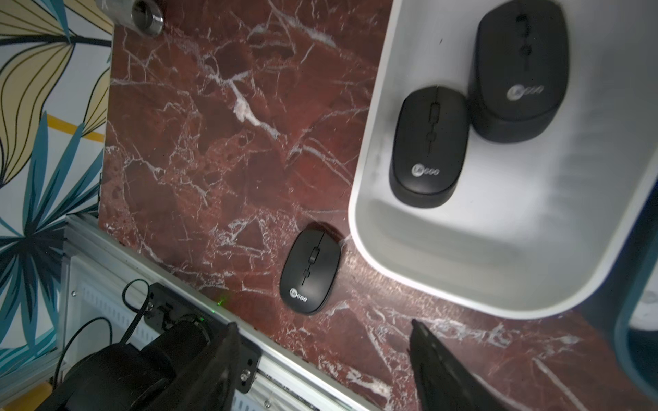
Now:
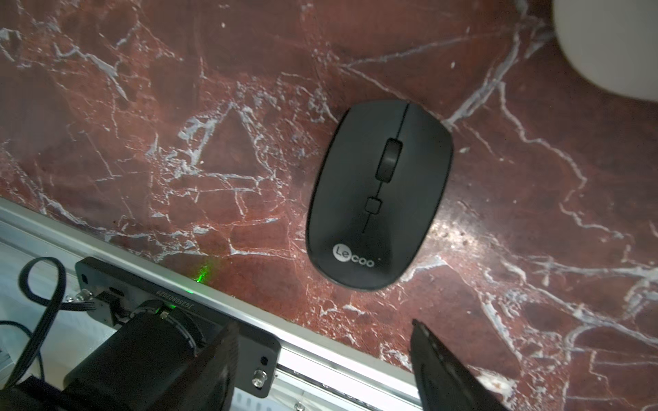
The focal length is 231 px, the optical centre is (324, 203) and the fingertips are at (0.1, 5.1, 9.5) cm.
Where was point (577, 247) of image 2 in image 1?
[403, 304]
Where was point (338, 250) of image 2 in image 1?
[292, 291]
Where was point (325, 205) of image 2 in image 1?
[289, 269]
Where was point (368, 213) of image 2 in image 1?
[304, 276]
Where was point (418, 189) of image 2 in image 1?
[325, 269]
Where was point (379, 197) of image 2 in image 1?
[309, 270]
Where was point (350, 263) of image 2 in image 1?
[296, 298]
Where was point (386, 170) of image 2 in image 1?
[312, 259]
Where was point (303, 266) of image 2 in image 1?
[279, 301]
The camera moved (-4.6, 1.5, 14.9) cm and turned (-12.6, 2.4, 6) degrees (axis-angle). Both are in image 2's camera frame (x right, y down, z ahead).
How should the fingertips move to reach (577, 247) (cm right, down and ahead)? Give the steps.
Same point in image 1: (403, 304)
Lens distortion: small
With the camera's turn undone = (403, 304) rotated by (12.6, -2.4, -6) degrees = (395, 240)
Shift in x = 395 - 577 = -182 px
Pixels from centre = 395 - 324 = 71 px
Depth = (focal length · move right - pixels from centre · move ahead) / shift = (231 · (-4.6) - 71 · 14.9) / (-182) = (-1062.6 - 1057.9) / (-182) = -2120.5 / (-182) = 11.7 cm
Right of the camera ≈ 12.9 cm
Down from the camera ≈ 2.0 cm
Offset = (right, down, depth) - fingertips = (12.9, 2.0, 11.7) - (0.1, 5.1, 9.5) = (12.8, -3.1, 2.2) cm
Between the fingers? no
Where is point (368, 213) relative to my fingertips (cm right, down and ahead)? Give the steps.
Same point in image 1: (304, 276)
Lens distortion: small
With the camera's turn undone = (304, 276) rotated by (12.6, -2.4, -6) degrees = (300, 225)
Shift in x = 300 - 368 = -68 px
Pixels from centre = 300 - 324 = -24 px
Depth = (focal length · move right - pixels from centre · move ahead) / shift = (231 · (-4.6) - (-24) · 14.9) / (-68) = (-1062.6 - (-357.6)) / (-68) = -705 / (-68) = 10.4 cm
Right of the camera = (x - centre x) · depth / focal length = (368 - 324) · 10.4 / 231 = 2.0 cm
Down from the camera = (y - centre y) · depth / focal length = (213 - 203) · 10.4 / 231 = 0.5 cm
Offset = (right, down, depth) - fingertips = (2.0, 0.5, 10.4) - (0.1, 5.1, 9.5) = (1.9, -4.6, 0.9) cm
Between the fingers? no
